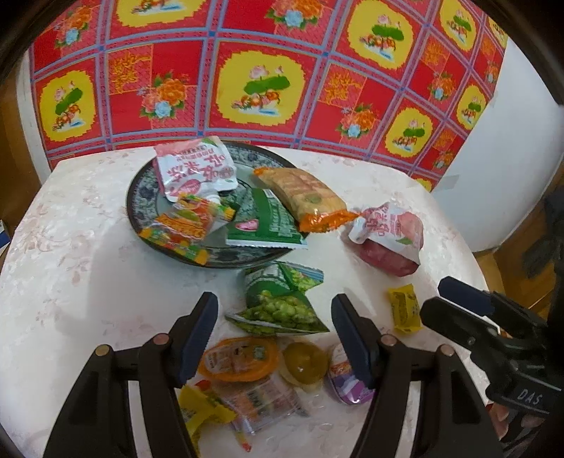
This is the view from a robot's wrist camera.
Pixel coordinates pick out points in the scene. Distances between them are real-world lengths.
Judging from the image, how far is point (299,360) from point (202,243)?
95 millimeters
Judging from the image, how far is point (380,275) from point (113,123)?
381 millimeters
Judging from the image, how far is point (287,258) from point (307,95)?
233 millimeters
